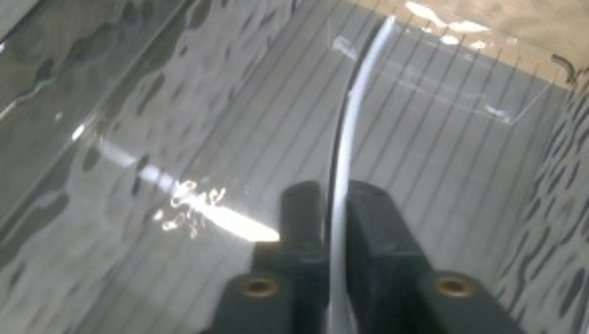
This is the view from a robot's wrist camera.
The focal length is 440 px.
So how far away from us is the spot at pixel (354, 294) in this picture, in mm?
83 millimeters from the camera.
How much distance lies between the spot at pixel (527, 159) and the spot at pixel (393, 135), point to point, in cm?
approx 6.6 centimeters
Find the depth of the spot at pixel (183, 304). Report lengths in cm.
The spot at pixel (183, 304) sits about 18.7 centimeters away.
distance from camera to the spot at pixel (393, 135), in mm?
It's 217 millimeters away.
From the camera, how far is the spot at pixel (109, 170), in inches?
Depth: 6.3 inches.
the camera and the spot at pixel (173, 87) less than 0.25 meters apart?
Yes
